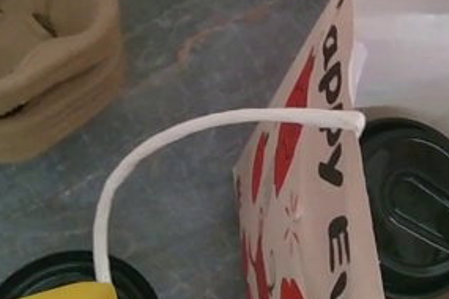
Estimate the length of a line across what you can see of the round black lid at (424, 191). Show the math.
Actual size ~ 8.3 cm
Edge pixels: (413, 121), (442, 293)
Size in the image = sqrt((442 - 413)**2 + (293 - 121)**2) = 174 px
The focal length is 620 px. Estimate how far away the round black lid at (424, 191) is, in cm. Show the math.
Depth = focal length * actual size / size in the image = 620 * 8.3 / 174 = 29.6 cm
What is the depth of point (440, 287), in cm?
28.9
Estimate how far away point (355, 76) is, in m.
0.18
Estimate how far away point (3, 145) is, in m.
0.32
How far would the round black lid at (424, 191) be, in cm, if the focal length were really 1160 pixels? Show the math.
Depth = focal length * actual size / size in the image = 1160 * 8.3 / 174 = 55.3 cm
